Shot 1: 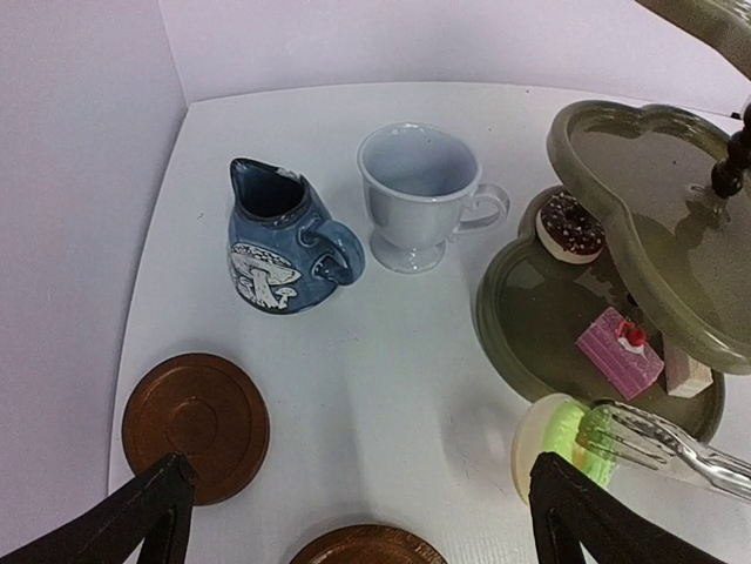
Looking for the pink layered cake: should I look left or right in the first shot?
Right
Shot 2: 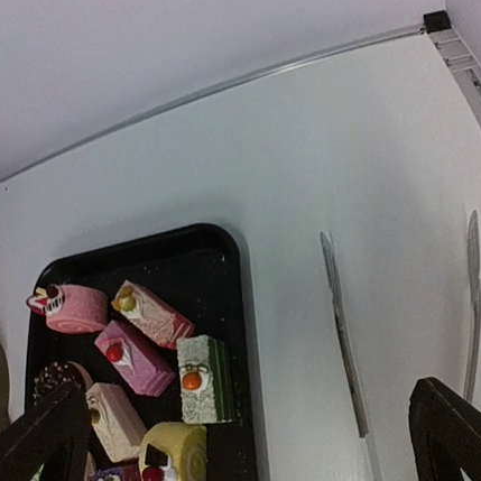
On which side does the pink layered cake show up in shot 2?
Left
